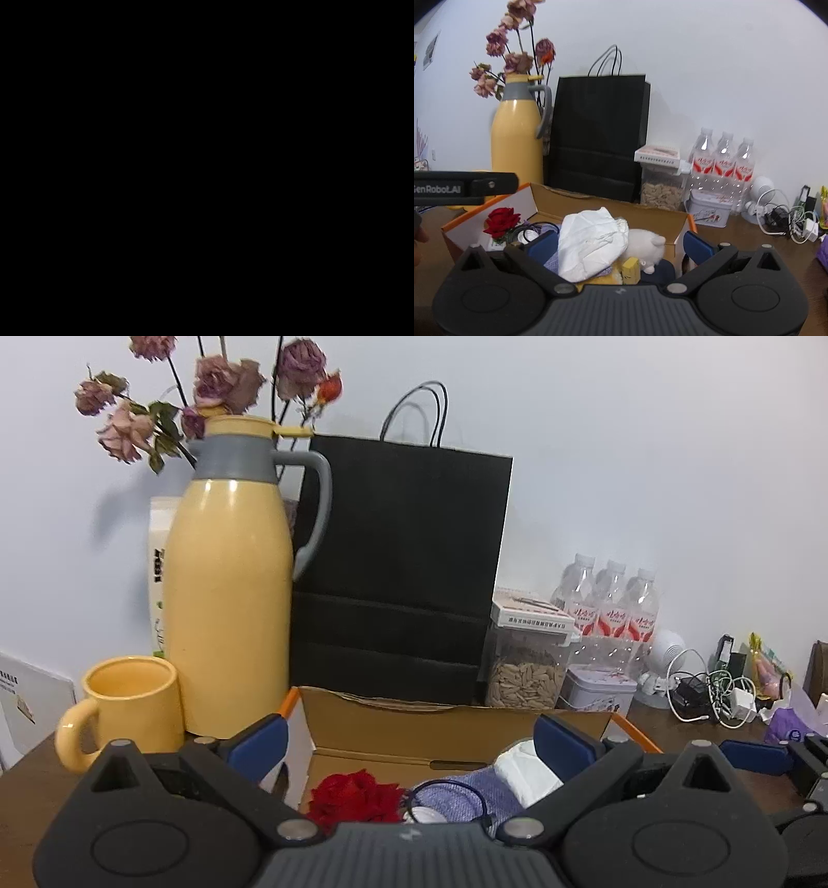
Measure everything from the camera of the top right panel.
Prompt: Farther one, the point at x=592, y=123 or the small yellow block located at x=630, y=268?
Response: The point at x=592, y=123 is further away.

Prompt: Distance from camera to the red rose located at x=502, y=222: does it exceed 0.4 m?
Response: nope

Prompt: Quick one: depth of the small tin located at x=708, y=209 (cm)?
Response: I'd say 41.7 cm.

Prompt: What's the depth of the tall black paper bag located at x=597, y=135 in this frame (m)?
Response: The camera is 0.467 m from the tall black paper bag located at x=597, y=135.

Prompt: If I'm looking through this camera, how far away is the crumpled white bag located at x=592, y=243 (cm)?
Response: Its depth is about 18.0 cm.

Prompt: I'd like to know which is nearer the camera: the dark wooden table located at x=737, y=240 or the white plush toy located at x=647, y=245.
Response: The white plush toy is closer.

